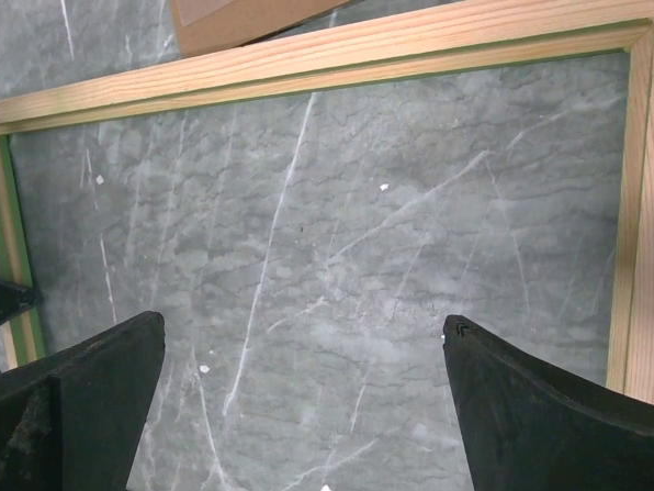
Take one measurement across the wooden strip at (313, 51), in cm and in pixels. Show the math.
True size ≈ 1.5 cm
Edge pixels: (310, 33), (317, 70)
Size in the image = √((317 − 310)² + (70 − 33)²) = 38 px
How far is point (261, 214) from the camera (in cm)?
25.4
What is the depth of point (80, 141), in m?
0.316
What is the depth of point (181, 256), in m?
0.293
